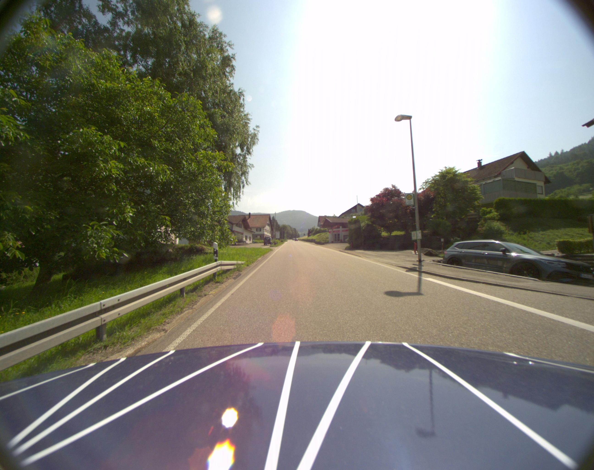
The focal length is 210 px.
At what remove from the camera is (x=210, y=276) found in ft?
20.7

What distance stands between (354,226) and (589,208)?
26949 mm

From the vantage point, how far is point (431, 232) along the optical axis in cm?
2205

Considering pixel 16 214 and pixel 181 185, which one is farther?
pixel 181 185

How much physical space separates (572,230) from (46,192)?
3595 centimetres

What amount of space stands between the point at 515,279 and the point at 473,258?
166 centimetres

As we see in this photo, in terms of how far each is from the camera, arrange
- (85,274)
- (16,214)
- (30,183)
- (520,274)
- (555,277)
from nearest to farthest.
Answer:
(16,214) → (30,183) → (555,277) → (520,274) → (85,274)

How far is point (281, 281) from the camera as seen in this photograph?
25.1 ft

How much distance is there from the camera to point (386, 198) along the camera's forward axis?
25862mm

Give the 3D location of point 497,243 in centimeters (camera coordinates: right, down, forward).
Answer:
(1786, 52, 1867)

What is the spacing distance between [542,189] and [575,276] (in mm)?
34194

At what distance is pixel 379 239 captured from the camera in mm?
24437

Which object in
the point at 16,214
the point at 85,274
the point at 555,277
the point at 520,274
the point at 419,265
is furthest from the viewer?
the point at 85,274

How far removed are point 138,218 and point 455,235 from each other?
83.6 feet

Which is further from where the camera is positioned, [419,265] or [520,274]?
[419,265]

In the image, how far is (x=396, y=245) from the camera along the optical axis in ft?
80.1

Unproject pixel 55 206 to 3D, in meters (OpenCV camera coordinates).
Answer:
(-5.50, -0.69, 4.72)

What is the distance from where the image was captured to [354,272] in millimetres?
9094

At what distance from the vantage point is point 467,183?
22061mm

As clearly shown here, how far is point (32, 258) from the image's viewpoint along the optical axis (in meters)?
5.07

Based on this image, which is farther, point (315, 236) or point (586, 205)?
point (315, 236)

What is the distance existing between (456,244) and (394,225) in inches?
279

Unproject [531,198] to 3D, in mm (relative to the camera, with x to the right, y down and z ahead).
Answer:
(30780, -5158, 27555)
